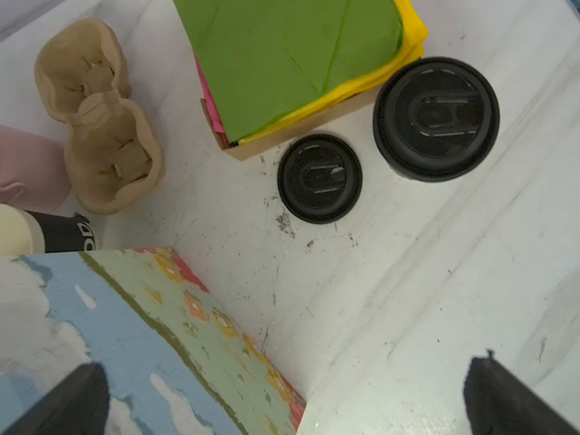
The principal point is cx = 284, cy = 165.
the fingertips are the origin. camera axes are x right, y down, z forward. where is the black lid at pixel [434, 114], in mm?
(112, -82, 184)
